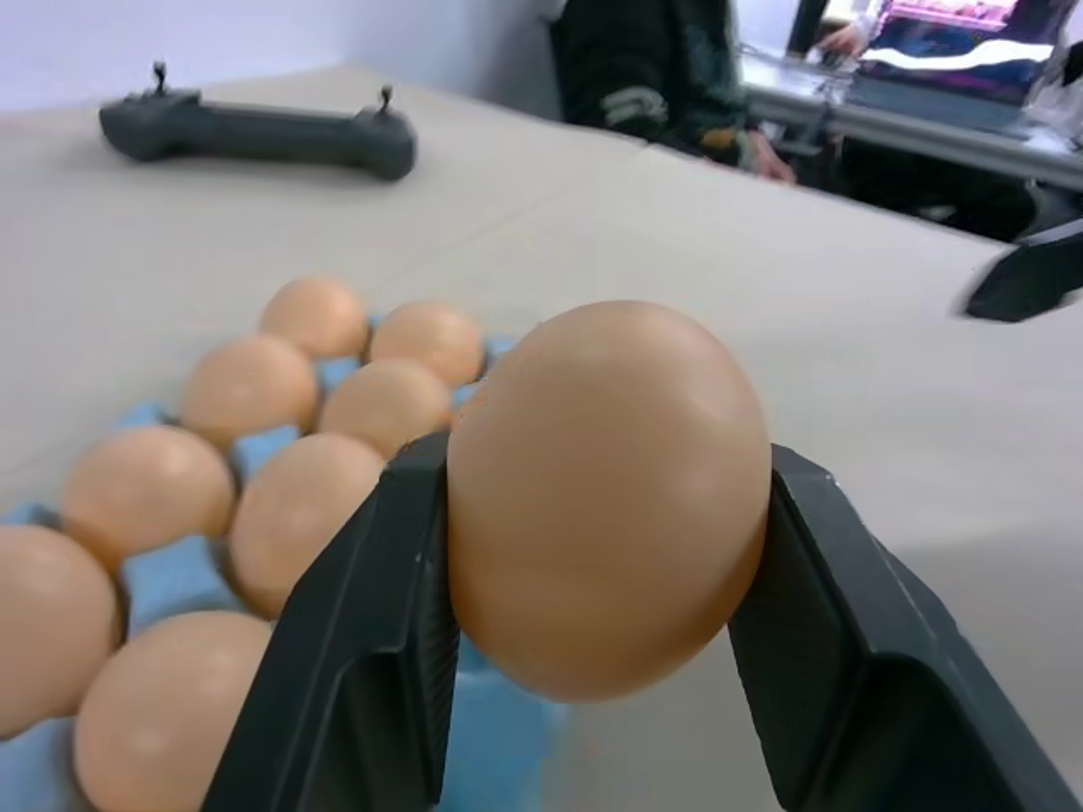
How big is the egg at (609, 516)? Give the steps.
Real span: about 4.8 cm
Opposite edges: (606, 303), (613, 697)
Apparent span = sqrt((613 - 606)^2 + (697 - 303)^2) = 394 px
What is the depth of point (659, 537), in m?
0.073
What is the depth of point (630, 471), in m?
0.073
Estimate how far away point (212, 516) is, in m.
0.168
